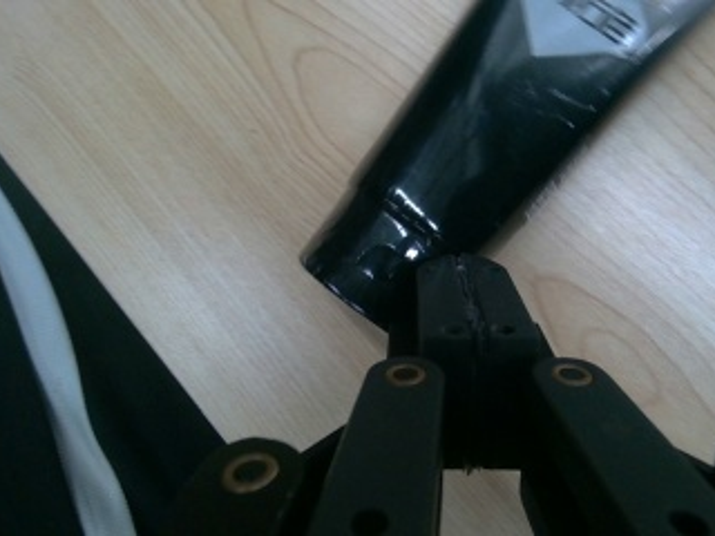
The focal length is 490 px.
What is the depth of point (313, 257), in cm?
10.8
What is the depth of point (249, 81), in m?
0.153
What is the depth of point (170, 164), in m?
0.158
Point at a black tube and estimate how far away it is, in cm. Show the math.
Position in the image: (544, 59)
Edges: (434, 64), (554, 175)
Apparent span = √((554 - 434)² + (175 - 64)²) = 163 px
True span ≈ 3.5 cm
Depth = focal length · true span / apparent span = 490 · 3.5 / 163 = 10.5 cm
